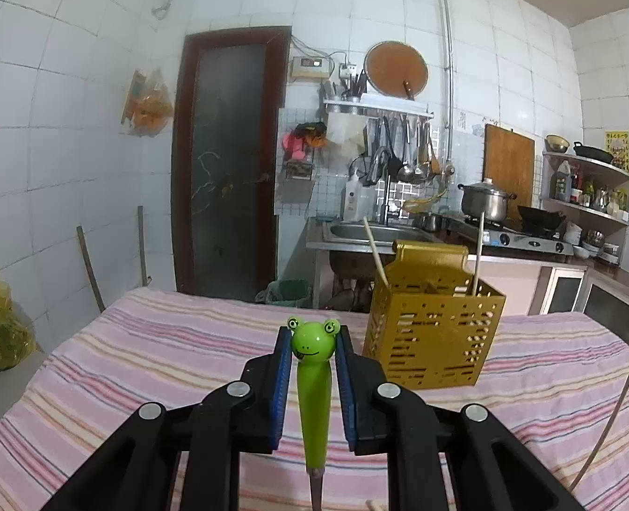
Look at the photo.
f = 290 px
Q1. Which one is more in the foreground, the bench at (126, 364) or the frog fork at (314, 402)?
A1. frog fork

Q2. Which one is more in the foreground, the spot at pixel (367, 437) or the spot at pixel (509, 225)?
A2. spot at pixel (367, 437)

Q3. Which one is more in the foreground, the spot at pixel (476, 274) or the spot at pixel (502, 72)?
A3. spot at pixel (476, 274)

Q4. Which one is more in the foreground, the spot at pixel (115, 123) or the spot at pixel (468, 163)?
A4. spot at pixel (115, 123)

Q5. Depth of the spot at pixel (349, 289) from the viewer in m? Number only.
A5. 1.310

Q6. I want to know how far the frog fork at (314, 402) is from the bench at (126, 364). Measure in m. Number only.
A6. 0.305

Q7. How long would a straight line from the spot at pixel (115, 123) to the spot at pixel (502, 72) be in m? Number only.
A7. 2.355

